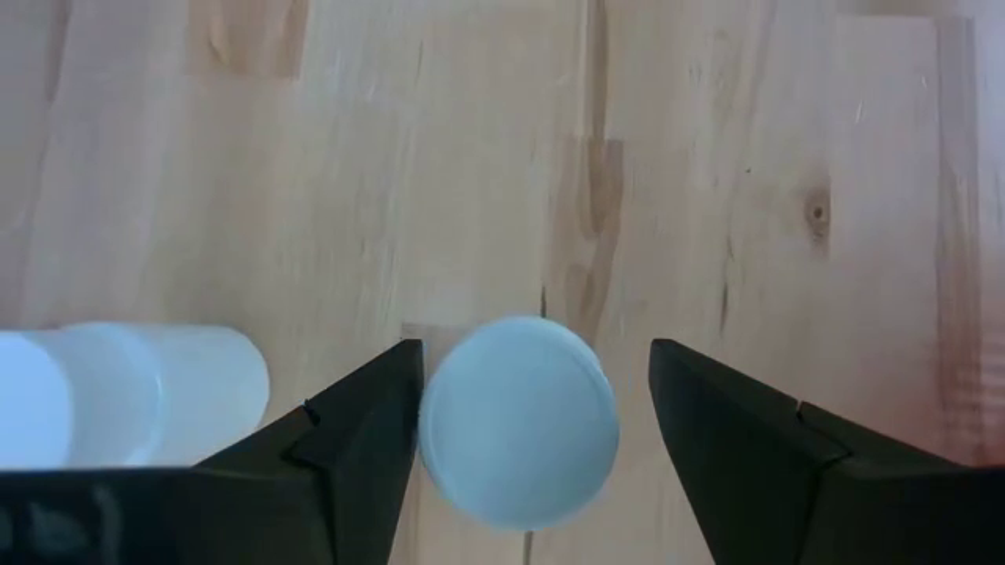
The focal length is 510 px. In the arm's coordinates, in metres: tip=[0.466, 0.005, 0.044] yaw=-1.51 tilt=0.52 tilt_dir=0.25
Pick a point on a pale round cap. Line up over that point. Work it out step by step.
Pale round cap: pixel (518, 418)
Spot straight below the gripper: (549, 365)
Error right in the picture ≈ -0.005 m
Error up in the picture ≈ -0.009 m
Picture right, in the arm's axes = (cos(yaw), sin(yaw)) = (cos(-1.51), sin(-1.51)) = (0.061, -0.998)
Picture up, in the arm's axes = (-sin(yaw), cos(yaw)) = (0.998, 0.061)
Move = error right × picture right + error up × picture up = -0.005 × (0.061, -0.998) + (-0.009) × (0.998, 0.061) = (-0.009, 0.004) m
Target = tip + move = (0.466, 0.005) + (-0.009, 0.004) = (0.457, 0.009) m
Distance to move = √((-0.009)² + 0.004²) = 0.010 m
Already lined up (within 0.02 m)? 0.010 < 0.02, so yes
